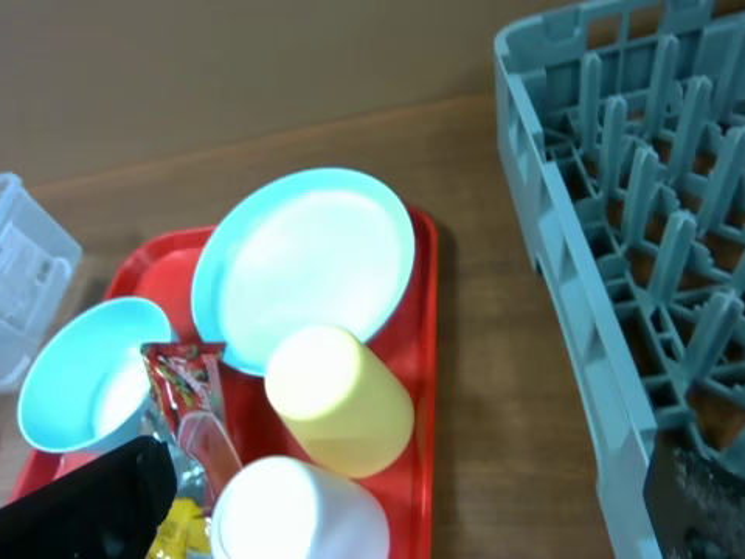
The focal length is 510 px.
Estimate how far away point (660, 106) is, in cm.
38.1
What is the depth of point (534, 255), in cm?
36.0
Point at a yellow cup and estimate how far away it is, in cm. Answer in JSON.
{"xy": [339, 398], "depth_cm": 25.2}
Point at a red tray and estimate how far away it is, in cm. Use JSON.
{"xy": [152, 277], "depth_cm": 46.2}
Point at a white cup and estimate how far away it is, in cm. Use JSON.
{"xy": [294, 513], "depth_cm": 22.3}
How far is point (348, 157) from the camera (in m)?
0.499
